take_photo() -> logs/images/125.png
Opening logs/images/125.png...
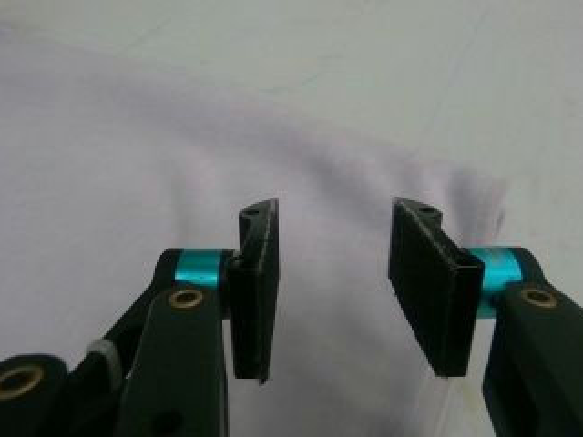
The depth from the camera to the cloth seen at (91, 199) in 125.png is 7.2 inches.
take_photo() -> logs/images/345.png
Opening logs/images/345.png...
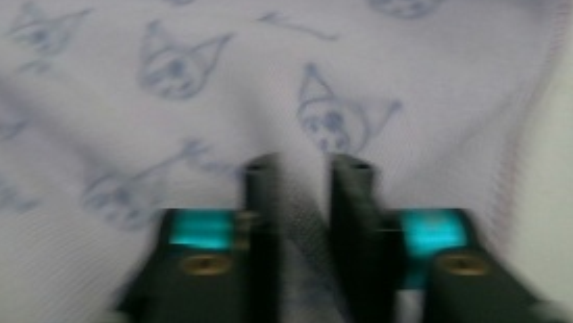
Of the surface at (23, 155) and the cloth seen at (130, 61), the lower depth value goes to the surface at (23, 155).
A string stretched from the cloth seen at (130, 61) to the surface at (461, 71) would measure 3.8 inches.
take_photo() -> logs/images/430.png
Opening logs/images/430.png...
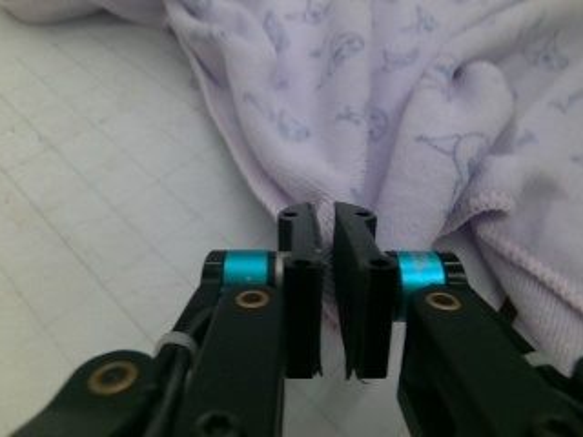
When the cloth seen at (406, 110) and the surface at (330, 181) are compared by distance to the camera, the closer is the surface at (330, 181).
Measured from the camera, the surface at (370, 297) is 3.1 inches away.
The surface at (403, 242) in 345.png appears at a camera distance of 3.0 inches.
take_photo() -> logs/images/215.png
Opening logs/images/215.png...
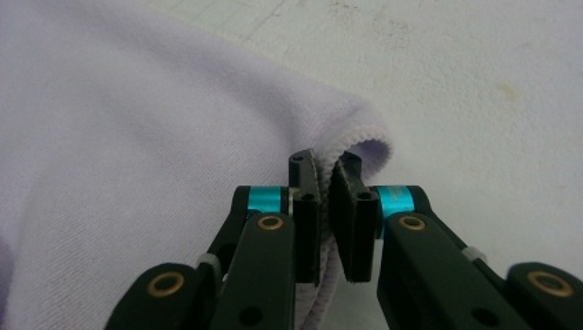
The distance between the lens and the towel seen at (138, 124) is 5.3 inches.
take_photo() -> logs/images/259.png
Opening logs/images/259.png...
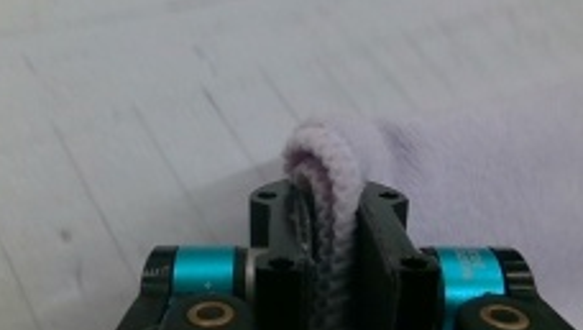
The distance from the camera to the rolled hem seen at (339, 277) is 3.6 inches.
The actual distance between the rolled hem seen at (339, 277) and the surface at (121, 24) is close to 3.8 inches.
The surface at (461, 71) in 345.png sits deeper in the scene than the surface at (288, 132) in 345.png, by 1.2 inches.
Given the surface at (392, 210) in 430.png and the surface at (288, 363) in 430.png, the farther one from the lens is the surface at (392, 210) in 430.png.
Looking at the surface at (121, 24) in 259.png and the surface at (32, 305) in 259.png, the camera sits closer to the surface at (32, 305) in 259.png.
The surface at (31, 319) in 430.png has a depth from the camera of 4.7 inches.
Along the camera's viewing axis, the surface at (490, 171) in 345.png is 4.8 inches out.
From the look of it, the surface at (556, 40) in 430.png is 8.4 inches from the camera.
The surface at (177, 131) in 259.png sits 5.3 inches from the camera.
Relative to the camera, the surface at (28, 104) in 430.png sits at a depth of 7.0 inches.
